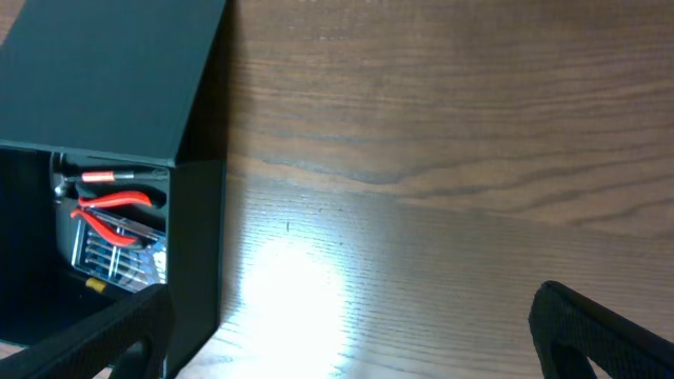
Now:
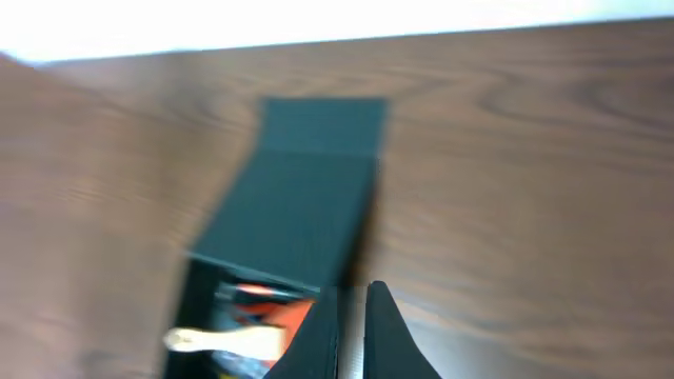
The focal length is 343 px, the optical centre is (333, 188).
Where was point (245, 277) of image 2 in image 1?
[78, 162]
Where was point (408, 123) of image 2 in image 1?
out of view
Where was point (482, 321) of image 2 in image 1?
[373, 175]
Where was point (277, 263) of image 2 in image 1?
[100, 133]
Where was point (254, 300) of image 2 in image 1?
[99, 189]
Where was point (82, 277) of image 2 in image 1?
out of view
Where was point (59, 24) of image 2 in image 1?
out of view
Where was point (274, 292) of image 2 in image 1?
[122, 175]
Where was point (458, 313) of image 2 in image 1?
[347, 169]
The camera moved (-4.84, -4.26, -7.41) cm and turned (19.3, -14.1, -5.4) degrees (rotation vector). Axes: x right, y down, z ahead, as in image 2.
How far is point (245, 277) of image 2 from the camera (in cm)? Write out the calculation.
Same point in image 1: (78, 162)
Lens distortion: small
With the camera's turn undone = (78, 162) rotated by (-19.3, 14.1, 5.4) degrees = (185, 258)
Disparity in x = 185 - 245 = -60 px
Pixels from centre = 185 - 333 = -148 px
Depth = (focal length * move right - pixels from centre * move ahead) / disparity = (343 * (-4.84) - (-148) * (-7.41)) / (-60) = (-1660.12 - 1096.68) / (-60) = -2756.8 / (-60) = 45.9 cm
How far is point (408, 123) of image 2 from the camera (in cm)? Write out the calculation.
Same point in image 1: out of view, so can't triangulate
Estimated depth ≈ 41.8 cm
